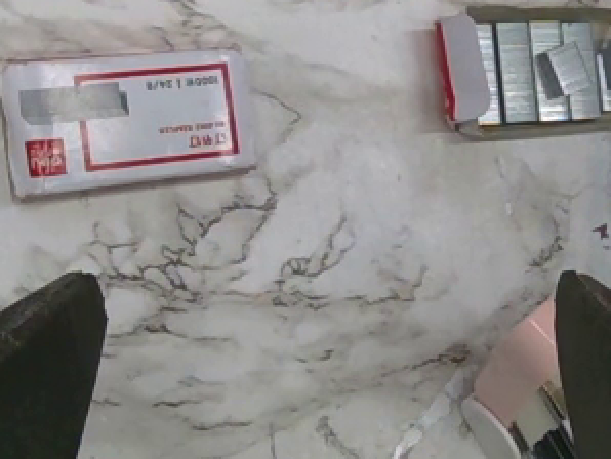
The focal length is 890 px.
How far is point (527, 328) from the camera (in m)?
0.29
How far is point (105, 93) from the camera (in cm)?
24.6
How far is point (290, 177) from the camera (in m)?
0.28
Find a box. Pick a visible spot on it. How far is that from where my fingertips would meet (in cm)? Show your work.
Where the fingertips would meet: pixel (325, 293), depth ≈ 14.9 cm
Box: pixel (121, 119), depth ≈ 24.7 cm
Forward = object depth − fingertip depth = 24.7 − 14.9 = 9.8 cm
Right of the fingertips ≈ -6.2 cm
Down from the fingertips ≈ -3.6 cm
Straight-line distance = √(forward² + right² + down²) = √(9.8² + (-6.2)² + (-3.6)²) = 12.1 cm
